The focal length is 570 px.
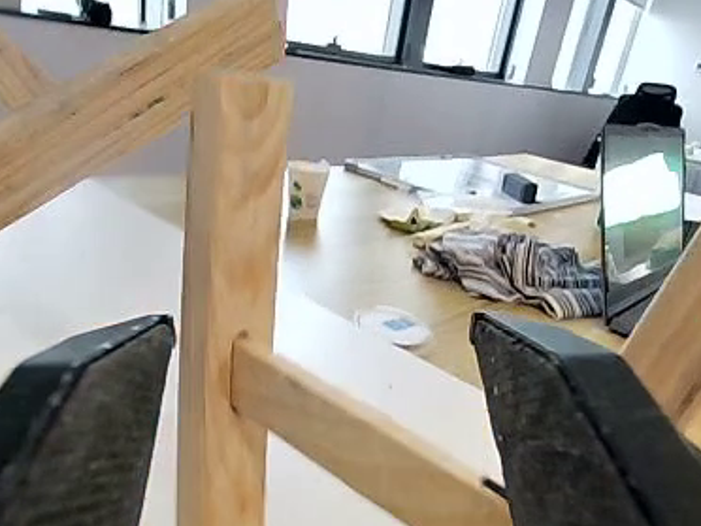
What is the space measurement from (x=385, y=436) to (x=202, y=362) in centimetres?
7.6

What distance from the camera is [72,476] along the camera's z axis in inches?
2.48

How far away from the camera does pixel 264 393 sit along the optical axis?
0.211 metres

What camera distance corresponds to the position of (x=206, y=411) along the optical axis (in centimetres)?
21.4

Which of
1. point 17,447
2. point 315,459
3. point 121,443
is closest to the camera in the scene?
point 17,447

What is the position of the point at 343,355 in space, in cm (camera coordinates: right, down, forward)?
(-0.6, 8.8, 53.6)

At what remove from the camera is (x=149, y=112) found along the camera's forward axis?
0.263 m

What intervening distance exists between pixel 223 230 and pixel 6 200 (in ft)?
0.370

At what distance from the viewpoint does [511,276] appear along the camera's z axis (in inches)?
31.32

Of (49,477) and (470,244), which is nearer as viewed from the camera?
(49,477)

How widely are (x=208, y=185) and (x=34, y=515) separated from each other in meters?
0.160

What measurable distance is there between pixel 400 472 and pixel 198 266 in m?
0.102

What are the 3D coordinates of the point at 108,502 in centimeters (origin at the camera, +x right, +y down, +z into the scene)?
(-3.2, 3.2, 7.2)

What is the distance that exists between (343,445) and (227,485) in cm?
6.6

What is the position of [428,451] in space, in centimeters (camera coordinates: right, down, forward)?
(2.4, 5.9, 17.6)

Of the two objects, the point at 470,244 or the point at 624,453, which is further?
the point at 470,244

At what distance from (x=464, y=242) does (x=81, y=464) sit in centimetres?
82.3

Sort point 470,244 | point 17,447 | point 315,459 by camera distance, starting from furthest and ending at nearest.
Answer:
point 470,244
point 315,459
point 17,447

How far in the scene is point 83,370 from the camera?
0.224ft

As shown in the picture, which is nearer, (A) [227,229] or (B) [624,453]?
(B) [624,453]

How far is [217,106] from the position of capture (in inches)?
7.95

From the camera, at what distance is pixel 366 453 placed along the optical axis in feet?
0.611

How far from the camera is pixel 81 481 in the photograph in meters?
0.065
